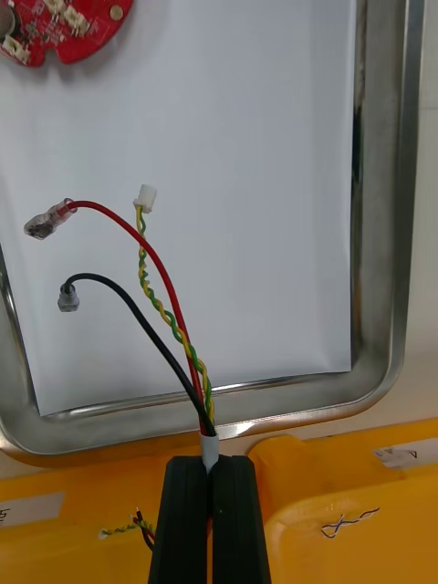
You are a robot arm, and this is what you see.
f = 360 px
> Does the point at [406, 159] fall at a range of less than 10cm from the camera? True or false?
false
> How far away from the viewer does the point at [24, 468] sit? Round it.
24cm
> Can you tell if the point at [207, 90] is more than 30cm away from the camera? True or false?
false
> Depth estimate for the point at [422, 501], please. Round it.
21cm
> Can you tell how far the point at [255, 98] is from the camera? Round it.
20cm
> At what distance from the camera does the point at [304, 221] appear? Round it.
22cm
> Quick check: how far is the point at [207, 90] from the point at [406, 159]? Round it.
11cm
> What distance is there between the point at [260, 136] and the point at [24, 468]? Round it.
26cm
